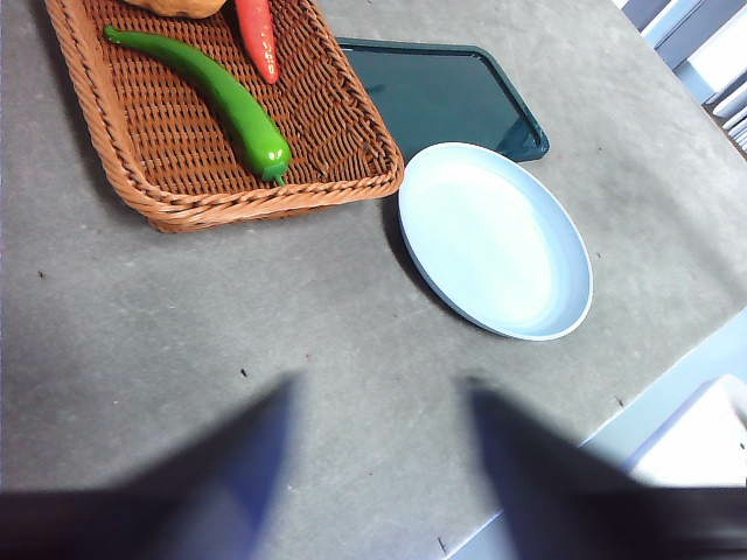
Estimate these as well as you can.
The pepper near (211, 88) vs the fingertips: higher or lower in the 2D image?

higher

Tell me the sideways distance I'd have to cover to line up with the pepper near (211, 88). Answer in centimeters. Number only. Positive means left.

11.9

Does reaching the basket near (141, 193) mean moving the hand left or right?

left

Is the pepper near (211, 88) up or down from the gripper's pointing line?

up

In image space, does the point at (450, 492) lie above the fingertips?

no

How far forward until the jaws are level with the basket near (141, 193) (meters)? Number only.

0.159

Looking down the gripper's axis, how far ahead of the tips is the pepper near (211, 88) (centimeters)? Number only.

28.1

